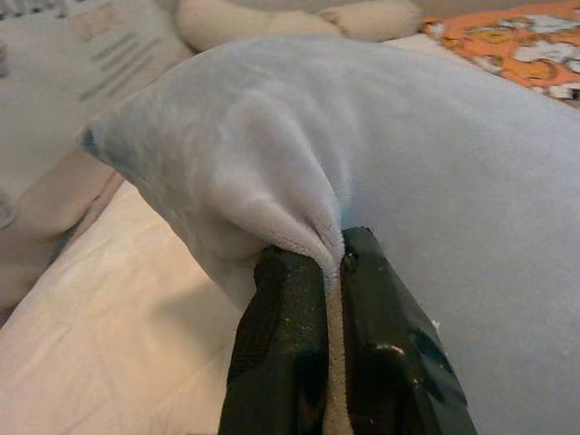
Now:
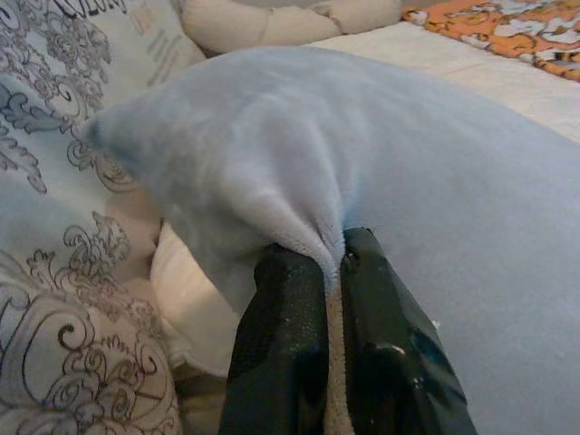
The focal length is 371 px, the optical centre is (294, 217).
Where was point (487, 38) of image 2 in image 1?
[501, 62]
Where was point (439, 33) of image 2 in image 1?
[453, 50]
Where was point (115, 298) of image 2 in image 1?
out of view
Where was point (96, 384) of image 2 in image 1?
out of view
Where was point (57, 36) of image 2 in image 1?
out of view
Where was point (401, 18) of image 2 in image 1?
[418, 30]
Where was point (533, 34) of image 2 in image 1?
[557, 62]
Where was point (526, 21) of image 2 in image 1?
[556, 43]
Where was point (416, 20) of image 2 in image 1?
[433, 33]
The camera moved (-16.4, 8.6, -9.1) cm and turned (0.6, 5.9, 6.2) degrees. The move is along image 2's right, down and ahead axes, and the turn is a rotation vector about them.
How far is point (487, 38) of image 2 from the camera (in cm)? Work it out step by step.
In image 1: (501, 62)
Lens distortion: small
Corrected for the turn = (501, 62) rotated by (-0.6, -5.9, -6.2) degrees = (436, 55)
Parallax in x = 436 - 487 = -51 px
Pixels from centre = 436 - 294 = 142 px
Depth = (focal length · move right - pixels from centre · move ahead) / parallax = (371 · (-16.4) - 142 · (-9.1)) / (-51) = (-6084.4 - (-1292.2)) / (-51) = -4792.2 / (-51) = 94.0 cm
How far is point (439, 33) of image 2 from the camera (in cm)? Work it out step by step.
In image 1: (453, 50)
Lens distortion: small
Corrected for the turn = (453, 50) rotated by (-0.6, -5.9, -6.2) degrees = (391, 47)
Parallax in x = 391 - 439 = -48 px
Pixels from centre = 391 - 294 = 97 px
Depth = (focal length · move right - pixels from centre · move ahead) / parallax = (371 · (-16.4) - 97 · (-9.1)) / (-48) = (-6084.4 - (-882.7)) / (-48) = -5201.7 / (-48) = 108.4 cm
